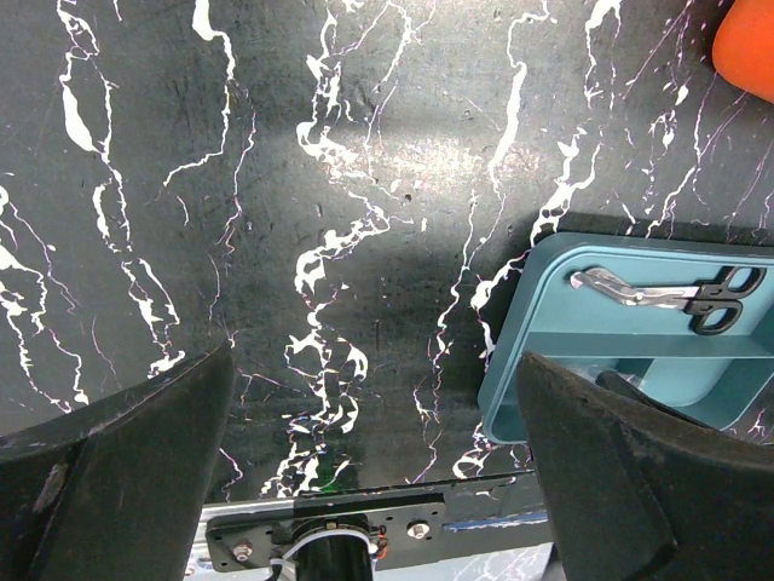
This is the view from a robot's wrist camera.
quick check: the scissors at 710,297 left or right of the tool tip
Right, as far as I can tell.
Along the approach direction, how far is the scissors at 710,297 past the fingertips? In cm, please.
About 12.2 cm.
